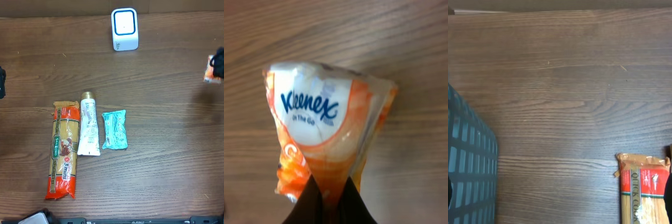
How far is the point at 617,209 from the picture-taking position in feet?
1.226

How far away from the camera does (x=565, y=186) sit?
392 mm

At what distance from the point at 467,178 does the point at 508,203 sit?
182 mm

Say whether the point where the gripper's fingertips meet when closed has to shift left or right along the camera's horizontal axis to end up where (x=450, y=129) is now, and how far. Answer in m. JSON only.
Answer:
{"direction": "left", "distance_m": 0.108}

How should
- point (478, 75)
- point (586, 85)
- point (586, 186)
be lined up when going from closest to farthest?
1. point (586, 186)
2. point (586, 85)
3. point (478, 75)

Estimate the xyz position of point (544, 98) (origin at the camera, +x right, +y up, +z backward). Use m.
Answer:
(-0.035, 0.031, -0.454)

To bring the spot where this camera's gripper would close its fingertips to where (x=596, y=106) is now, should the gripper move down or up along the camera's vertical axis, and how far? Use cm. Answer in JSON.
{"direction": "up", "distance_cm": 4.5}

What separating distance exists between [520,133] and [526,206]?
0.146 m

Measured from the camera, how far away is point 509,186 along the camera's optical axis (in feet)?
1.310

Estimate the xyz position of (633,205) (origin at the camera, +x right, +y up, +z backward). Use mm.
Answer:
(126, -161, -348)

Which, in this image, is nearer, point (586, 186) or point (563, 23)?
point (586, 186)

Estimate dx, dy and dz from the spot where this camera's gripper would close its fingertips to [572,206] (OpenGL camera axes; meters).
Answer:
(0.027, -0.144, -0.285)

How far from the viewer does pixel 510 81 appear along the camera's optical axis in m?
0.473

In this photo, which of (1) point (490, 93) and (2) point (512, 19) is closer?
(1) point (490, 93)

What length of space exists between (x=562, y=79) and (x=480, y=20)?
0.292 m

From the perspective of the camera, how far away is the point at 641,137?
0.411 meters

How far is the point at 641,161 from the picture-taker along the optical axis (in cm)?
37.1

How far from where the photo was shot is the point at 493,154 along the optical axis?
363mm

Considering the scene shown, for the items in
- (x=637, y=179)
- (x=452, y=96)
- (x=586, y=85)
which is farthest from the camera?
(x=586, y=85)

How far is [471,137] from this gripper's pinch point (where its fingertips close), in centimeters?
19.8

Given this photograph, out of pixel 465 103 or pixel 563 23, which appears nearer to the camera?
pixel 465 103

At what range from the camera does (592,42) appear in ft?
1.610

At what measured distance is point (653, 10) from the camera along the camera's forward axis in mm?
507

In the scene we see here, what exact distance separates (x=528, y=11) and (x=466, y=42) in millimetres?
184

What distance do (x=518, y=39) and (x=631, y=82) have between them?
295mm

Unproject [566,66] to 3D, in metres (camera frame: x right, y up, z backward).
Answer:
(0.016, 0.107, -0.475)

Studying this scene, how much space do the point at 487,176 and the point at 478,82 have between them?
0.249 m
